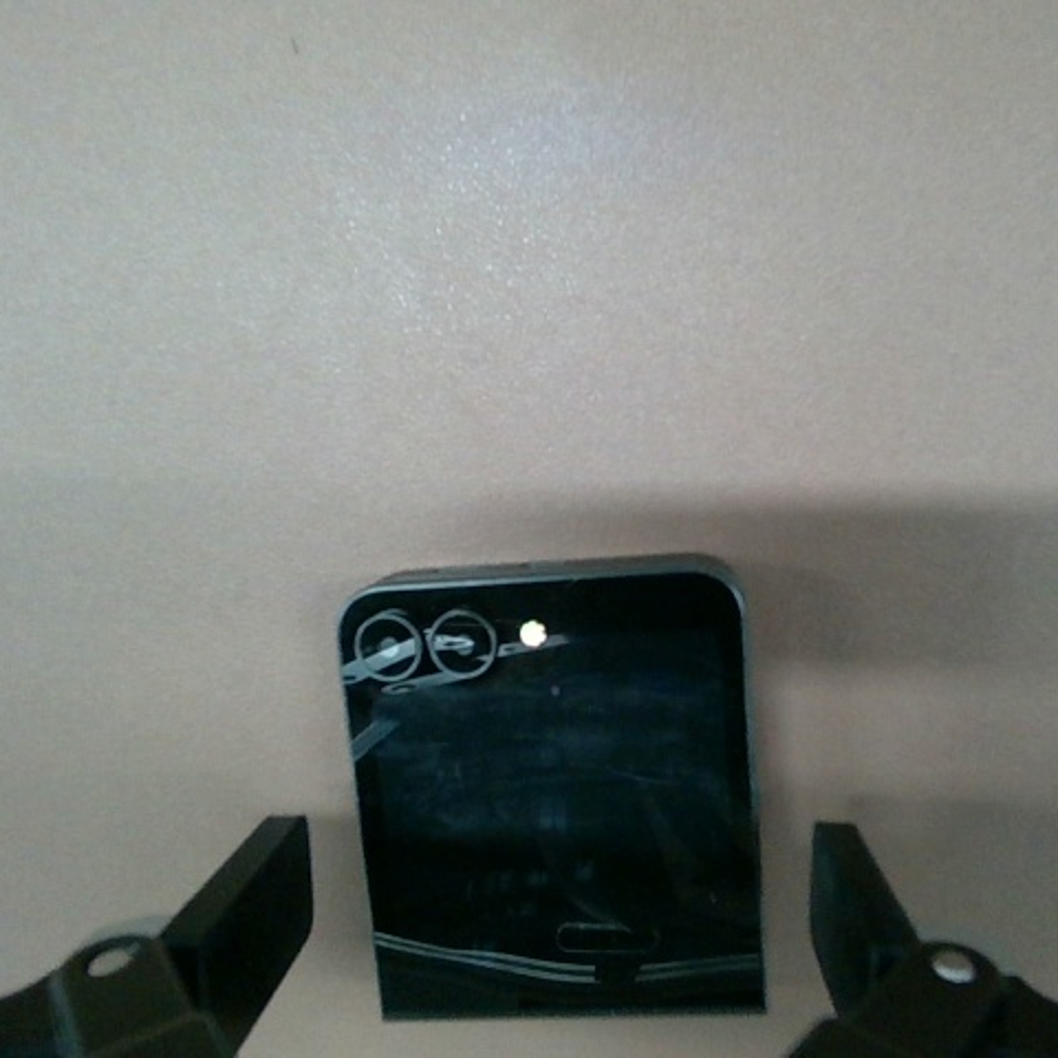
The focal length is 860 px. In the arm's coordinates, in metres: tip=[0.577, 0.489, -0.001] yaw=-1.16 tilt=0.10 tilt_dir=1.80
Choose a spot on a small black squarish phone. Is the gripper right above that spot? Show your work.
Small black squarish phone: at (547, 710)
Going straight down, the gripper lands at: (568, 842)
Error right in the image ≈ -0.001 m
Error up in the image ≈ 0.030 m
Image right, in the arm's axes = (cos(yaw), sin(yaw)) = (cos(-1.16), sin(-1.16)) = (0.399, -0.917)
Image up, in the arm's axes = (-sin(yaw), cos(yaw)) = (0.917, 0.399)
Move = error right × image right + error up × image up = -0.001 × (0.399, -0.917) + 0.030 × (0.917, 0.399) = (0.027, 0.013) m
New position = tip + move = (0.577, 0.489) + (0.027, 0.013) = (0.604, 0.502) m
Distance to move = √(0.027² + 0.013²) = 0.030 m
Lined up (within 0.02 m)? 0.030 ≥ 0.02, so no
